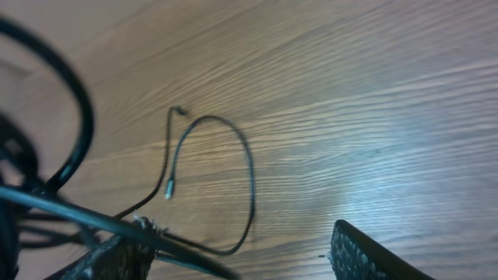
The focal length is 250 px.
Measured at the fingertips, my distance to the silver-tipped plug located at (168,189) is 13.5 in.
